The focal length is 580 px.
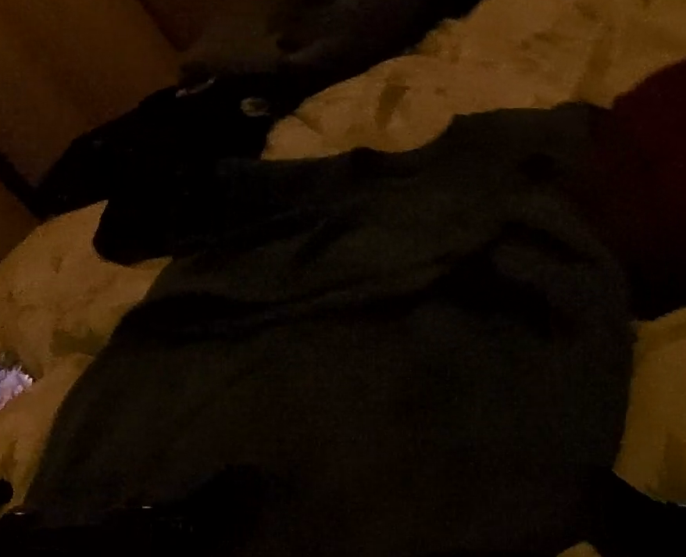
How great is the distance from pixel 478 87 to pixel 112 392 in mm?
458

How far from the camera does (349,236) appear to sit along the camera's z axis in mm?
503

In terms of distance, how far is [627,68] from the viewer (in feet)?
1.63

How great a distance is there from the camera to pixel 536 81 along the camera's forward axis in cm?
55.0

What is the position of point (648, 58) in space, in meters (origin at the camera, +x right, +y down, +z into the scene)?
(0.283, -0.221, 0.482)

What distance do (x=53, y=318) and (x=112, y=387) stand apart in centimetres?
20.4

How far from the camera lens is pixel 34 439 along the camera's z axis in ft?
1.47

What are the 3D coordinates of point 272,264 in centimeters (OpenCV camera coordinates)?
(-6.1, -1.3, 50.3)

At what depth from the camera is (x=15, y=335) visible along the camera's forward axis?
24.76 inches

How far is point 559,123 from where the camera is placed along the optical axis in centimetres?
43.0

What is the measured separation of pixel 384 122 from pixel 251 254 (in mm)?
212

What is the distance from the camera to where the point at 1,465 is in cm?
43.3

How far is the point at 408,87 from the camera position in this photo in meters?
0.65

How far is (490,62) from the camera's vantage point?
604 millimetres

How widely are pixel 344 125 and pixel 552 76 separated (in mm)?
232

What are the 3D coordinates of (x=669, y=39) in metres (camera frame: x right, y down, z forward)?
(0.310, -0.248, 0.482)
